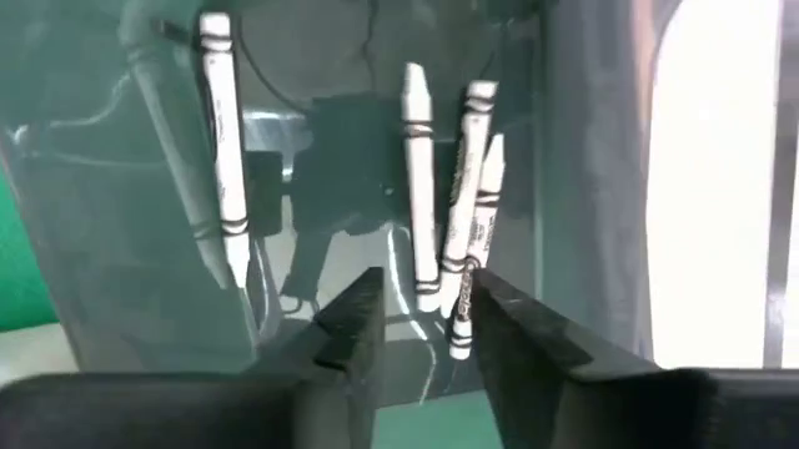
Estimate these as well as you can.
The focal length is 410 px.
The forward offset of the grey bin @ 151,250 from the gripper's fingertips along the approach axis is 1.7 inches.
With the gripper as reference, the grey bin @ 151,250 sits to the left.
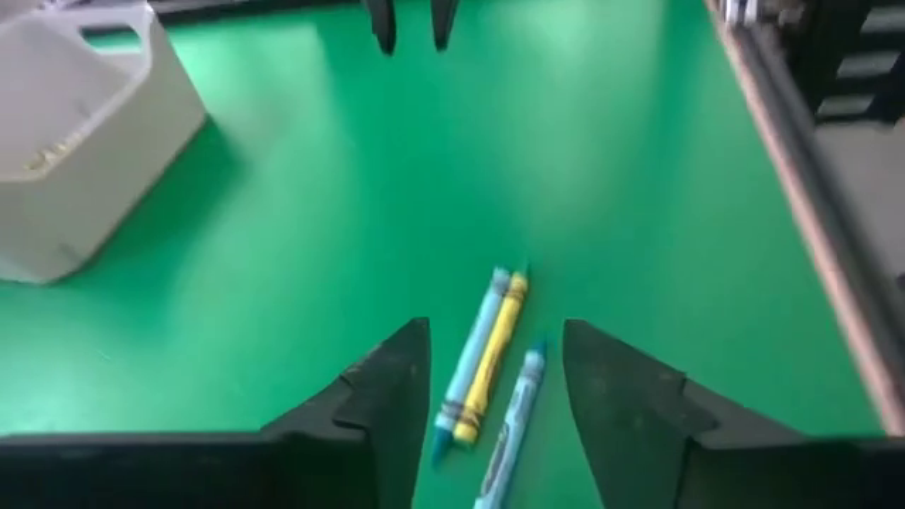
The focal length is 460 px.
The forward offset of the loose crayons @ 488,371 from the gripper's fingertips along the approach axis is 2.6 inches.
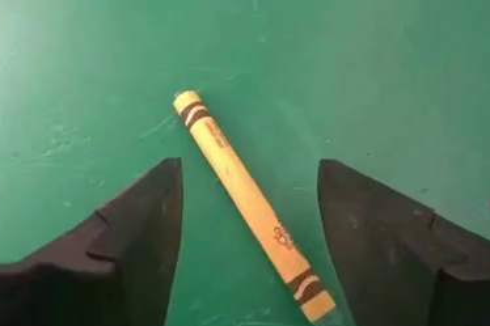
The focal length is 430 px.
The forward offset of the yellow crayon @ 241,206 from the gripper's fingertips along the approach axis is 0.4 inches.
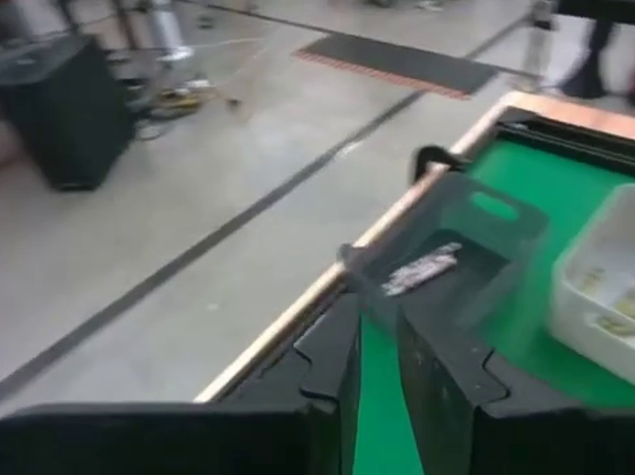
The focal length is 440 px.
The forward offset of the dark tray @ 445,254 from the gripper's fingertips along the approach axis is 14.9 inches.
